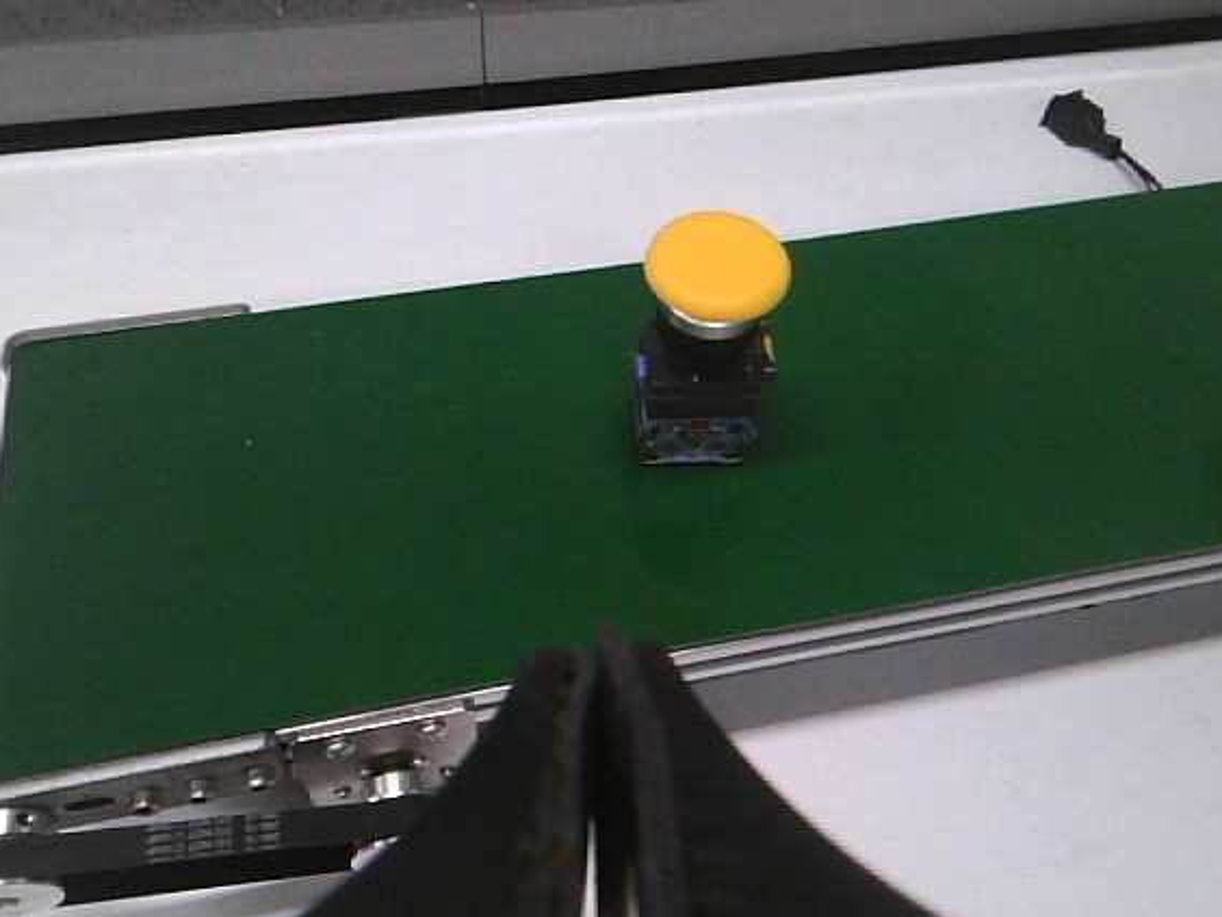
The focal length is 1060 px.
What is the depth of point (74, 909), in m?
0.315
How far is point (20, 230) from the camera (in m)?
0.471
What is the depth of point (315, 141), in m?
0.513
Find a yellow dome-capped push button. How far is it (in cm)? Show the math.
Location: (713, 265)
Endpoints: (646, 266), (789, 266)
Apparent size = 789 - 646 = 143 px
Real size ≈ 3.6 cm
Distance = focal length × real size / apparent size = 1060 × 3.6 / 143 = 26.7 cm
